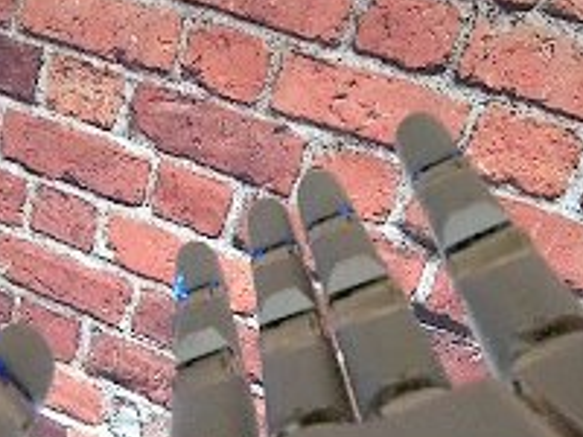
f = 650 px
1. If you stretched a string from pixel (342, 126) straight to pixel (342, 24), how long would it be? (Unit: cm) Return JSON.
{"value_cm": 8.6}
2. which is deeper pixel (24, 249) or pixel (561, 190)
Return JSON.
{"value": "pixel (24, 249)"}
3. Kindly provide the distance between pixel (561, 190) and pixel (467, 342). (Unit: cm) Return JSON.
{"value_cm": 15.7}
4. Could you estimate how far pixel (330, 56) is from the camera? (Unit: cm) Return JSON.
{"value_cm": 63.7}
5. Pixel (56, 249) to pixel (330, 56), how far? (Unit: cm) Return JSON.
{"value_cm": 36.4}
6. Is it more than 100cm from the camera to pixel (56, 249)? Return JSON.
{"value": false}
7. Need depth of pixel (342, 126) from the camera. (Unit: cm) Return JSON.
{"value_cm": 64.7}
